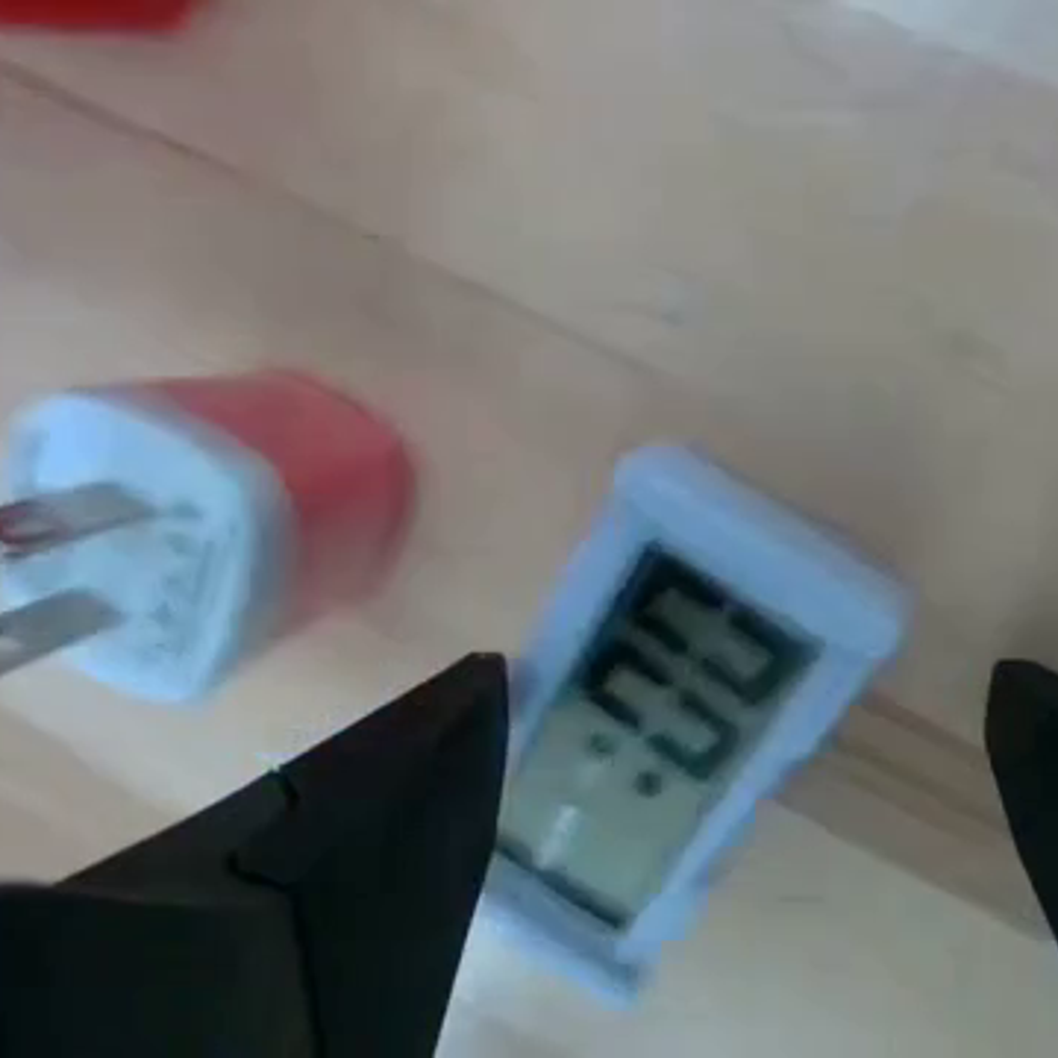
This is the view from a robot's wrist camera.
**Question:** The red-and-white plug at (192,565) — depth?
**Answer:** Roughly 95 mm.

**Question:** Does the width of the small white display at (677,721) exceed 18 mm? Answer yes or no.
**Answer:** Yes.

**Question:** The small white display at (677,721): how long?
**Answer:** Roughly 60 mm.

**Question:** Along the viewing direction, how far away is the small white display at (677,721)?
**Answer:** Roughly 108 mm.

